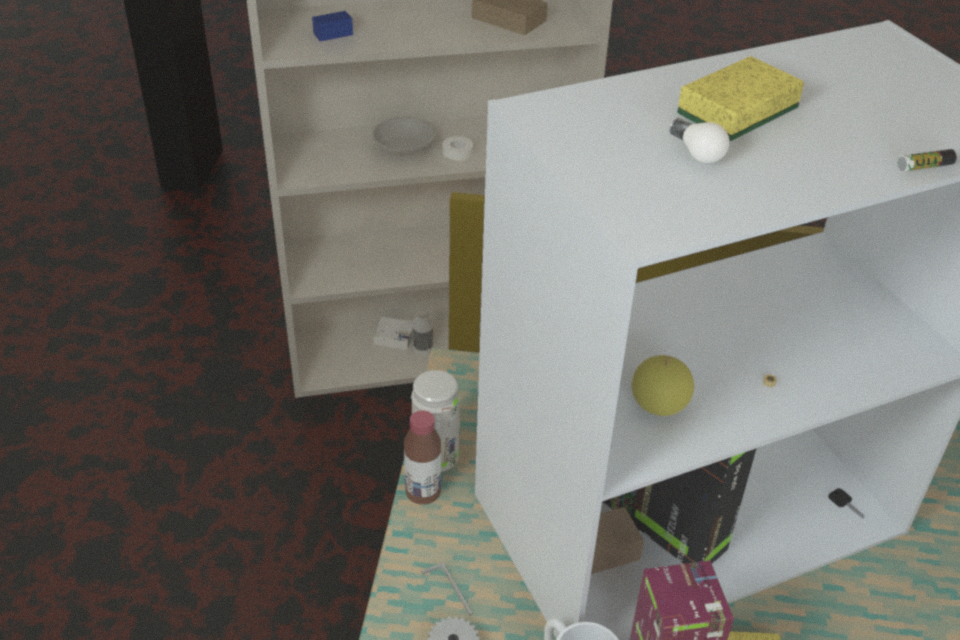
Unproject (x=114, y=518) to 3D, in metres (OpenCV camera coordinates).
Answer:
(-0.765, 0.416, 2.269)

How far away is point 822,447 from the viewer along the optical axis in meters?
1.474

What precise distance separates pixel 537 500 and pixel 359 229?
1458mm

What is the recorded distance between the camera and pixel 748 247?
67.19 inches

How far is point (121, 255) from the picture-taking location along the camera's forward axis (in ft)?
9.656

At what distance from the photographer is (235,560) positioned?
2196 mm

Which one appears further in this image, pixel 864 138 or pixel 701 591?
pixel 701 591

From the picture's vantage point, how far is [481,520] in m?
1.373

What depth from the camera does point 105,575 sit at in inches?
85.07

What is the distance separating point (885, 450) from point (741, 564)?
0.777 ft

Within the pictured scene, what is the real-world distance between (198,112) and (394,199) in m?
0.908

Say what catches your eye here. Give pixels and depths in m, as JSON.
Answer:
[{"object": "jar", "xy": [444, 409], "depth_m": 1.353}, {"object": "bottle", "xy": [422, 459], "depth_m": 1.333}]

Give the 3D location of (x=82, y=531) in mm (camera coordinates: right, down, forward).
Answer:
(-822, 437, 2241)

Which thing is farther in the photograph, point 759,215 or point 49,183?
point 49,183

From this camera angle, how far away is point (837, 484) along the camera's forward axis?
1424mm

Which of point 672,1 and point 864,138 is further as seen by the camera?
point 672,1

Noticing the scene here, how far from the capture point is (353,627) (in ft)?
6.841

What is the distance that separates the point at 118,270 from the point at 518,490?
1.966m
